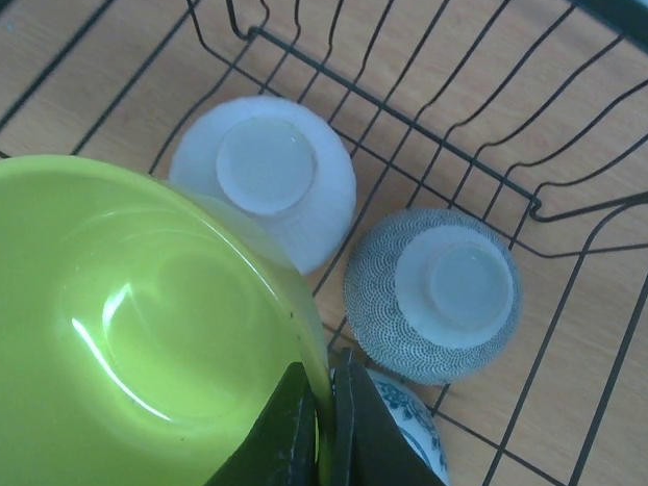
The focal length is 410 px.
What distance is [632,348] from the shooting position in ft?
1.042

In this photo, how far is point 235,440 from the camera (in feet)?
0.431

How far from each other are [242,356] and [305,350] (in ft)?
0.201

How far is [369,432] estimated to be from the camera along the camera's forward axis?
2.39 inches

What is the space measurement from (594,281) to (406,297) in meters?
0.194

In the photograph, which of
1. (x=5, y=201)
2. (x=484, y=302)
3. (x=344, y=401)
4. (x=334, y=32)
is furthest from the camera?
(x=334, y=32)

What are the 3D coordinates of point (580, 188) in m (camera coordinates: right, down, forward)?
(0.211, -0.045, 0.335)

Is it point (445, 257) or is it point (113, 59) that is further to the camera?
point (113, 59)

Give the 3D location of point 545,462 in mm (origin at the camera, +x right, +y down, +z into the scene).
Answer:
(159, 158, 293)

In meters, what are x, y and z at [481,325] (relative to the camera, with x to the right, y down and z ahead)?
(0.086, 0.045, 0.223)

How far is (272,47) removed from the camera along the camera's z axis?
1.051 ft

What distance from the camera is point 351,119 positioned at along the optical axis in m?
0.319

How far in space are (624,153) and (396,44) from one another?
21.5 centimetres

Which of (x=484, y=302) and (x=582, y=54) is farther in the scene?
(x=582, y=54)

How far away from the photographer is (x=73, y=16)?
30.2cm

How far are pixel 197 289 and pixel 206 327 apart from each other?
0.013 meters

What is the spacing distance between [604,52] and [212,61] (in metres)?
0.340

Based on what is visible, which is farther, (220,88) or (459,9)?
(459,9)

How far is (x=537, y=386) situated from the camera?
0.302m

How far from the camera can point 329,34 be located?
0.327 metres

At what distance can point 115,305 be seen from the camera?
5.10 inches

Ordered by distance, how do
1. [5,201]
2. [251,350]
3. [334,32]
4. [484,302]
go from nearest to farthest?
[5,201]
[251,350]
[484,302]
[334,32]

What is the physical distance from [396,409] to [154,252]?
163mm
